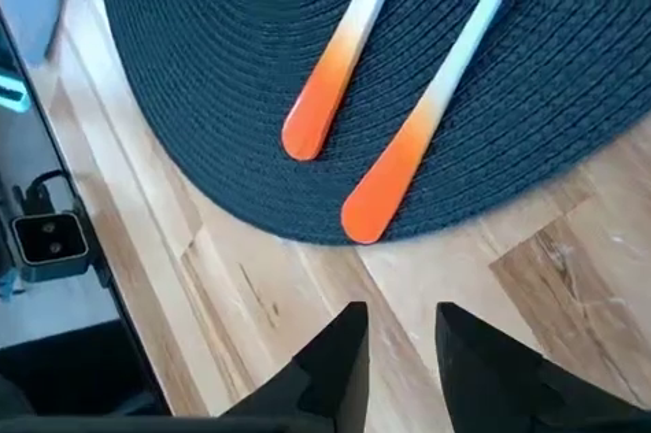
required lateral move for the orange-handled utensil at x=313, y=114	left
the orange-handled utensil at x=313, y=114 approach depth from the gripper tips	9.6 centimetres
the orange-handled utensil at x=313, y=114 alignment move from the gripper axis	3.1 centimetres left, 4.3 centimetres up
